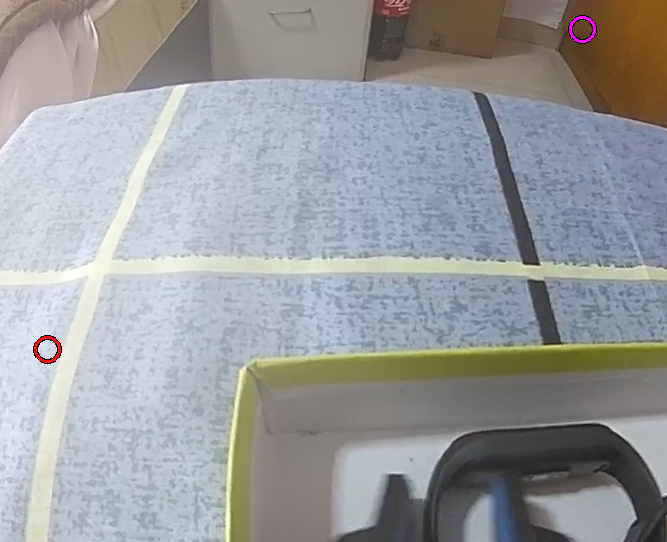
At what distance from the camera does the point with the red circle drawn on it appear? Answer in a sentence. The point with the red circle drawn on it sits 15.4 cm from the camera.
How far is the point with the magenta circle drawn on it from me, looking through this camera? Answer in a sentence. The camera is separated from the point with the magenta circle drawn on it by 130.0 cm.
